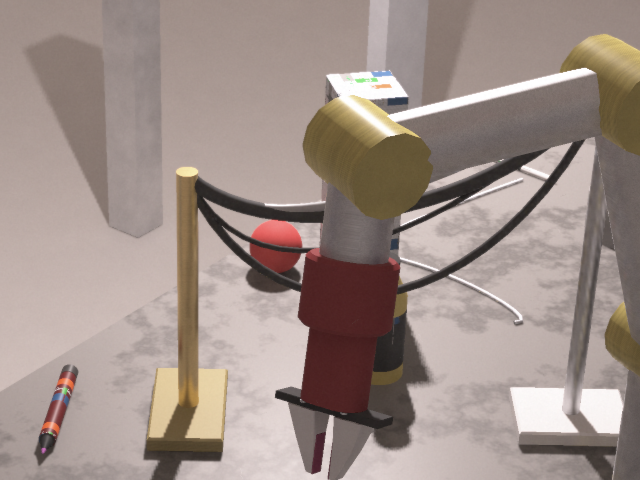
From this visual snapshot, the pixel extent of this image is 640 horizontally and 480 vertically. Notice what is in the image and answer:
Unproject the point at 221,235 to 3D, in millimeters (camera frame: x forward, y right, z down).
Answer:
(1421, -86, -4)

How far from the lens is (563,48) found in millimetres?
4719

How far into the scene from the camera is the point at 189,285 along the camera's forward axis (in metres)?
1.439

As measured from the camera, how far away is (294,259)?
1731 mm

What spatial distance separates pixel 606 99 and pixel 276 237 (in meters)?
0.667

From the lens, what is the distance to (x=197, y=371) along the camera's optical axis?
4.888ft

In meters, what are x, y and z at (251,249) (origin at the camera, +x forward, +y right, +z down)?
(1.733, -0.073, 0.010)

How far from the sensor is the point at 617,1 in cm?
507.1

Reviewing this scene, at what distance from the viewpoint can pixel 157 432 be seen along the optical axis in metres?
1.468

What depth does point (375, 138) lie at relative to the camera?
42.40 inches

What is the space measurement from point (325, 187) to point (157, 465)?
1.283 feet

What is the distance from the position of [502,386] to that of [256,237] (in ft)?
1.049

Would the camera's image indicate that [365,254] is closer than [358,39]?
Yes

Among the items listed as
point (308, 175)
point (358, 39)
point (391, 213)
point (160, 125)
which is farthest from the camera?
point (358, 39)

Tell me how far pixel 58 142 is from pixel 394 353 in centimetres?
263.3

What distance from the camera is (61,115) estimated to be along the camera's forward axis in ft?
13.800

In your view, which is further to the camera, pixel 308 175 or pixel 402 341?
pixel 308 175
